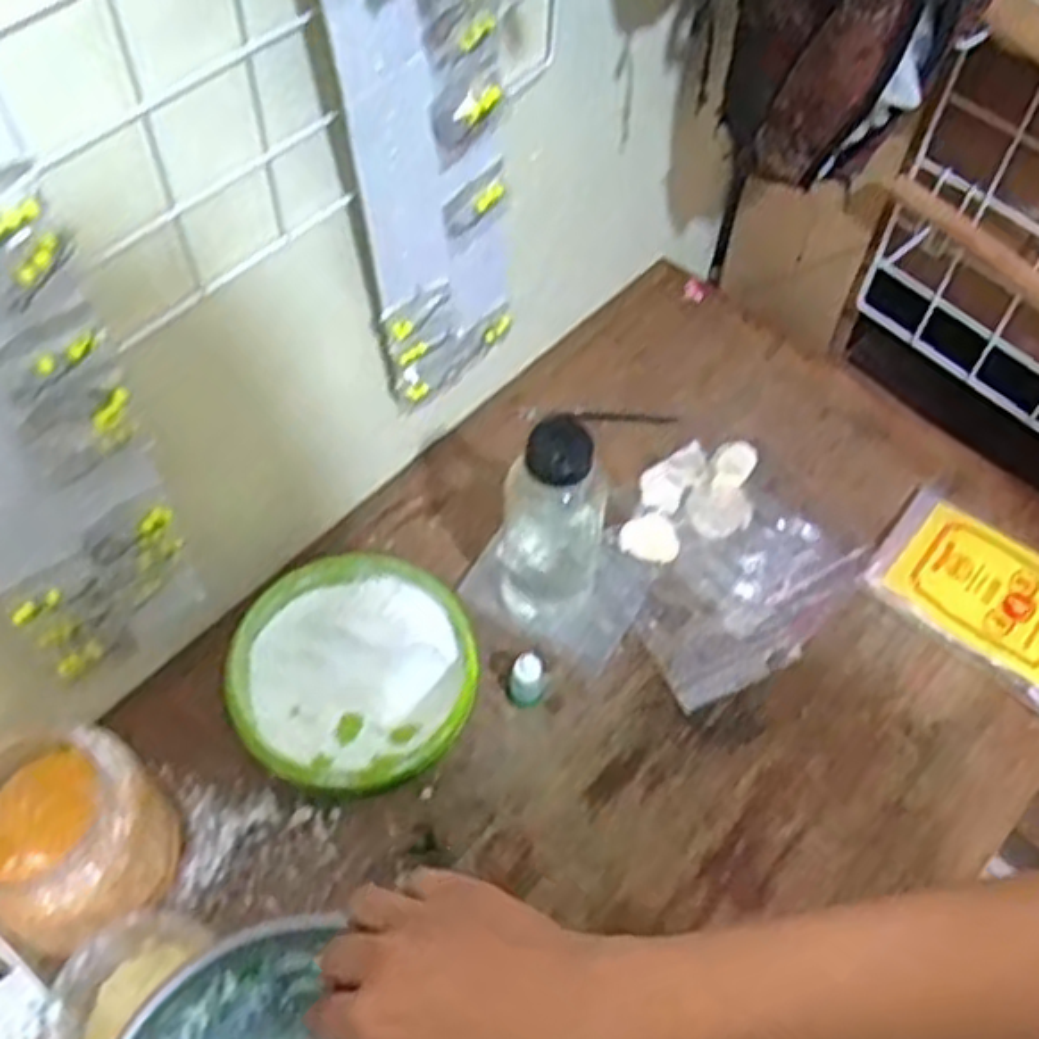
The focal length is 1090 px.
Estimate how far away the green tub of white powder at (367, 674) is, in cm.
72.5
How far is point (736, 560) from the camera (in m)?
0.799
